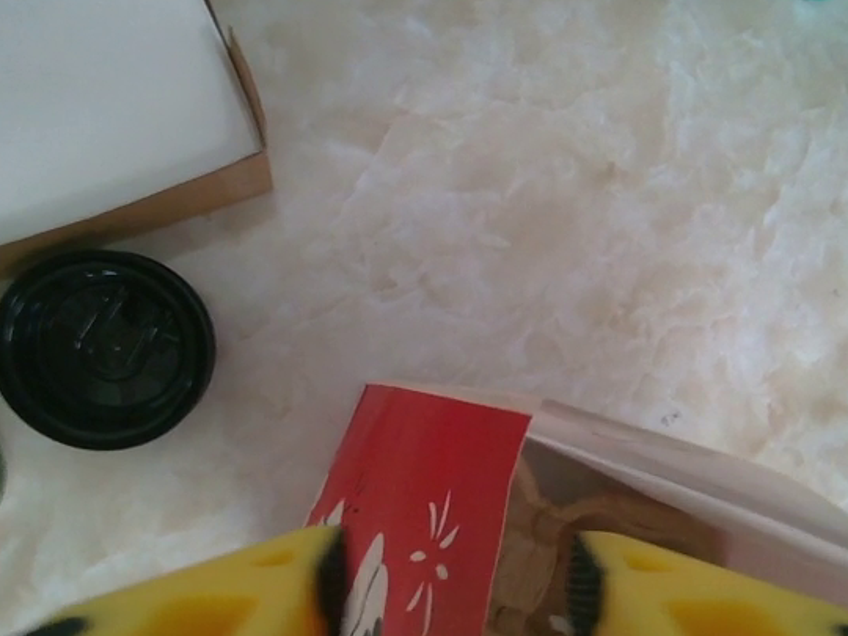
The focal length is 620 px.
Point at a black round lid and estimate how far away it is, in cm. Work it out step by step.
Position in the image: (102, 347)
Opposite edges: (102, 250), (102, 449)
Apparent size = 449 − 250 = 199 px
Actual size ≈ 8.9 cm
Distance = focal length × actual size ÷ apparent size = 620 × 8.9 ÷ 199 = 27.7 cm
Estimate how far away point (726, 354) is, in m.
0.386
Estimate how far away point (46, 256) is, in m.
0.275
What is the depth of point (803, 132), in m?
0.412
